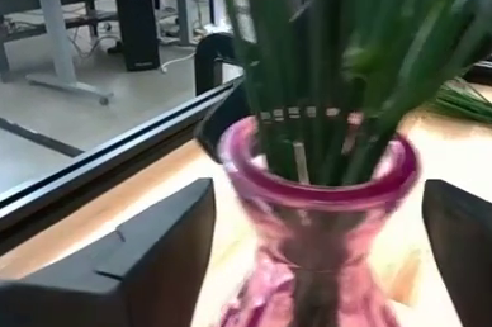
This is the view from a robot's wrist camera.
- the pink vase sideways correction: Left by 0.6 centimetres
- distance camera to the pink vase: 8.9 centimetres
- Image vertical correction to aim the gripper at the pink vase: Down
